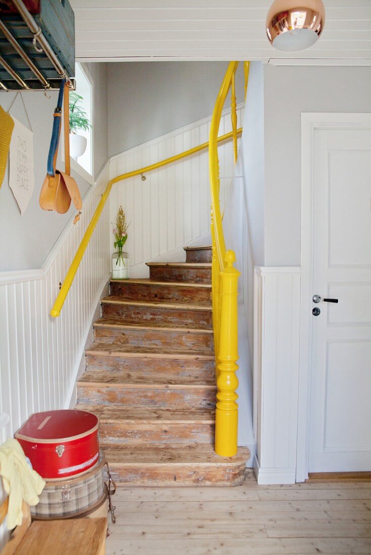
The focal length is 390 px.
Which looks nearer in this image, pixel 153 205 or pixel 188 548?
pixel 188 548

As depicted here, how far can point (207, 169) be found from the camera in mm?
3848

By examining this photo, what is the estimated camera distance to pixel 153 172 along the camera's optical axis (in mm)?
3863

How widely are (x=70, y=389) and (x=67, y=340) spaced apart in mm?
300

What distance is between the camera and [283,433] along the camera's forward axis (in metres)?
2.18

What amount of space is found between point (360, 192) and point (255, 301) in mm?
870

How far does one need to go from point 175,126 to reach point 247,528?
11.2 feet

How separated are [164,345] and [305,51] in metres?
2.01

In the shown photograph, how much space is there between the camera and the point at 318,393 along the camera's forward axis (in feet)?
7.45

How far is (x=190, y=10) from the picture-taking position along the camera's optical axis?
5.65 feet

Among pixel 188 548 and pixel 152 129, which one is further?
pixel 152 129

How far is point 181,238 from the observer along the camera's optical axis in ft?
12.8

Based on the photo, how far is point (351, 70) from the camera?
2.14 meters

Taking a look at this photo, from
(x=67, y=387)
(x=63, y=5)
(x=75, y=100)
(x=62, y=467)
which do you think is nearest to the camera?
(x=63, y=5)

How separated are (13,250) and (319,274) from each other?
162 cm

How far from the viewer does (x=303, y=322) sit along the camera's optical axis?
2178 mm

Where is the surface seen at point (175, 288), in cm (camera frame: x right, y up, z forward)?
(-9, -9, 322)

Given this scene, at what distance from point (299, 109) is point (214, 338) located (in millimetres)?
1520

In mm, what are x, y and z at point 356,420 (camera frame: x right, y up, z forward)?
(1005, -842, 2291)

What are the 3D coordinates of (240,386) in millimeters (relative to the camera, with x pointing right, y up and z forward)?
(366, -720, 2578)

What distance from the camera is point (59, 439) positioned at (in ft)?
5.12

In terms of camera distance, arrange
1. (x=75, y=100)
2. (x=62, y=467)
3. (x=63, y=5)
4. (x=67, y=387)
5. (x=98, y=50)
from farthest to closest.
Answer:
(x=75, y=100) > (x=67, y=387) > (x=98, y=50) > (x=62, y=467) > (x=63, y=5)

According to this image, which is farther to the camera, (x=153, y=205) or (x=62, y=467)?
(x=153, y=205)
